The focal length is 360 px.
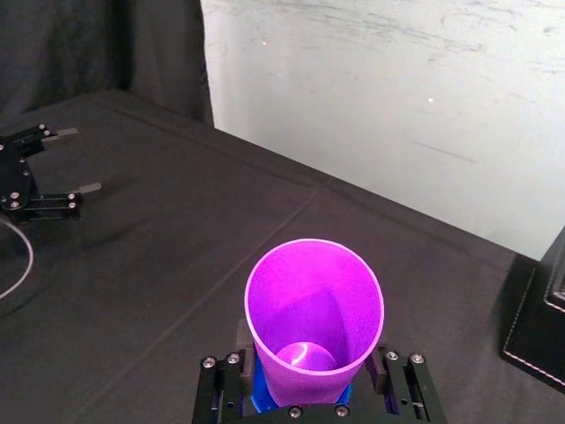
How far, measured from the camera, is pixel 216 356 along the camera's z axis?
1.039ft

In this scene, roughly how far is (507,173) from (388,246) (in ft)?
1.159

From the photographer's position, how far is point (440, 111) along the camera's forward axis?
64.0 cm

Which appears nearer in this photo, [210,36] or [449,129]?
[449,129]

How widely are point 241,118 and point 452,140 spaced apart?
1.868 ft

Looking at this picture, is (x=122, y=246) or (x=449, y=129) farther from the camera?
(x=449, y=129)

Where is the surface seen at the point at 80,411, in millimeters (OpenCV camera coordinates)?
(-162, 160, 280)

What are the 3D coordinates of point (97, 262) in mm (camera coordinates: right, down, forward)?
(-210, 57, 402)

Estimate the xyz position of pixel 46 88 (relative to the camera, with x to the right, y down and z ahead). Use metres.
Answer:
(-0.466, -0.244, 0.702)

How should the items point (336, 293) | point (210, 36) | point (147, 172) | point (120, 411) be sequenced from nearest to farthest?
point (336, 293) → point (120, 411) → point (147, 172) → point (210, 36)

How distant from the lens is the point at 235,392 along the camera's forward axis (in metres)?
0.139

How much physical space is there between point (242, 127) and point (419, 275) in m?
0.754

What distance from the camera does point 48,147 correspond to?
0.362 m

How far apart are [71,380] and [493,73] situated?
2.234 feet

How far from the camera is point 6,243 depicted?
424 millimetres

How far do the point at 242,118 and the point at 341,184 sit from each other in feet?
1.865

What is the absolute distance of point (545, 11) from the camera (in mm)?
481

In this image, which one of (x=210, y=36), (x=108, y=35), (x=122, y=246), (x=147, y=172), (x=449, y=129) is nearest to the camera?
(x=122, y=246)

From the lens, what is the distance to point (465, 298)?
36.3 cm

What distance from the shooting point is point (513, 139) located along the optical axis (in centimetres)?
58.4

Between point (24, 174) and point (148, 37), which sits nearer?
point (24, 174)

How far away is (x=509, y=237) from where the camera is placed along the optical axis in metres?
0.674

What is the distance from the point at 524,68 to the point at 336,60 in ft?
1.105
